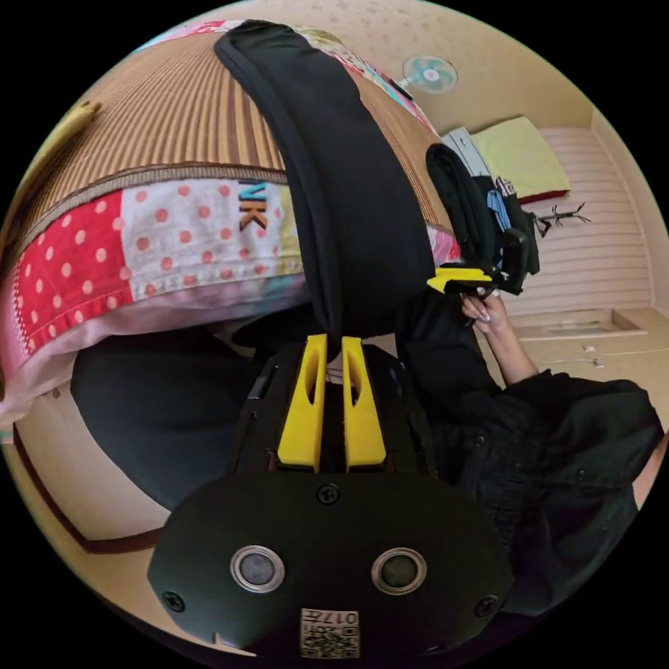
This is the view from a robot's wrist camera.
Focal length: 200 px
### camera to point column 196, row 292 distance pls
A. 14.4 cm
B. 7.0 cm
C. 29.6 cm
A.

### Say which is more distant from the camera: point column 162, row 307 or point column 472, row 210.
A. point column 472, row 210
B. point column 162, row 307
A.

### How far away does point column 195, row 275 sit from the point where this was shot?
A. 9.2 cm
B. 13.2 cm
B.

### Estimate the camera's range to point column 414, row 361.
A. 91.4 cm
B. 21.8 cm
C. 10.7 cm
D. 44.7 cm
D.

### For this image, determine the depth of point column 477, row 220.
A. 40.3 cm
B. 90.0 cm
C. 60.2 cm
A.

